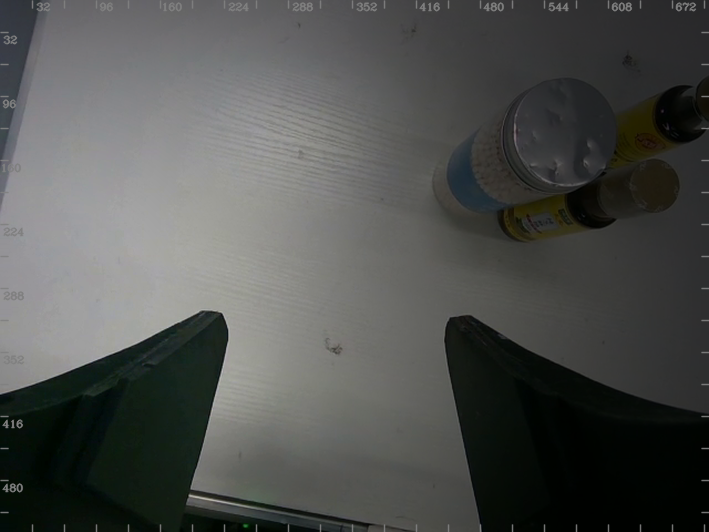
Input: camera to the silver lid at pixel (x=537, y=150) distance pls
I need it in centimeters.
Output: 21 centimetres
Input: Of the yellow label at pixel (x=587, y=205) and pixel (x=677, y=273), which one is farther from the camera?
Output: pixel (x=677, y=273)
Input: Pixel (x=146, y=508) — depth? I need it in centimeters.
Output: 9 centimetres
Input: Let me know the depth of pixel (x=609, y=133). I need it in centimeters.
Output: 22 centimetres
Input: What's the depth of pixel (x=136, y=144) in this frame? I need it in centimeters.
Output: 34 centimetres
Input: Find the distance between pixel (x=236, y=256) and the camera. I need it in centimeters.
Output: 35 centimetres
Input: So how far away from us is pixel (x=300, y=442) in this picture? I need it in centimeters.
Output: 35 centimetres
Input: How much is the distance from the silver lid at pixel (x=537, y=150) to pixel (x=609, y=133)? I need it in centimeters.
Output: 4 centimetres
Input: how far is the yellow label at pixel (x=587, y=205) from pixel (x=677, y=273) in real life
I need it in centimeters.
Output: 20 centimetres
